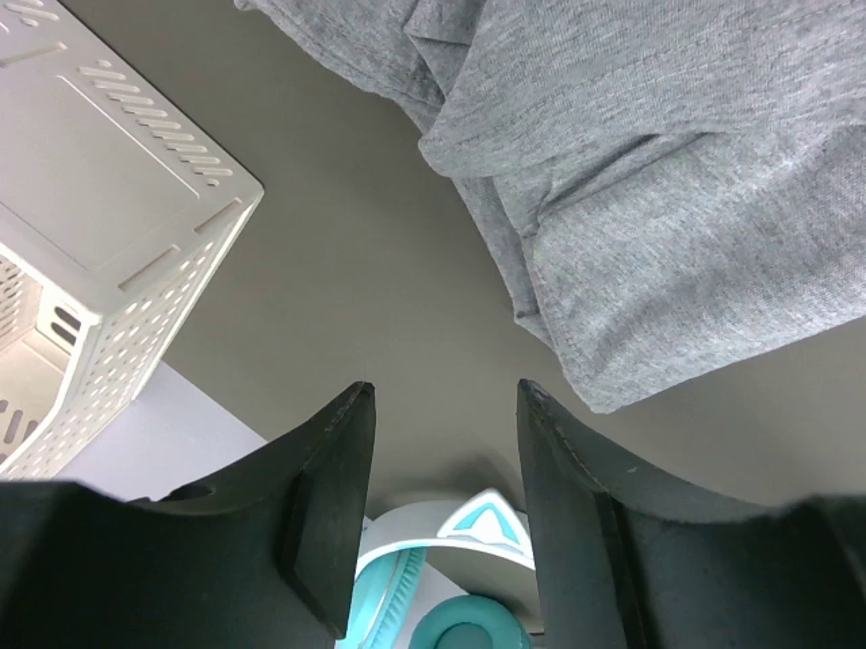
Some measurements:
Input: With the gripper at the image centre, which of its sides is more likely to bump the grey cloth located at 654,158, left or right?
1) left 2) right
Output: 2
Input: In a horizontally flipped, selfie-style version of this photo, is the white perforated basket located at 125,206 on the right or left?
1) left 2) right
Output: 2
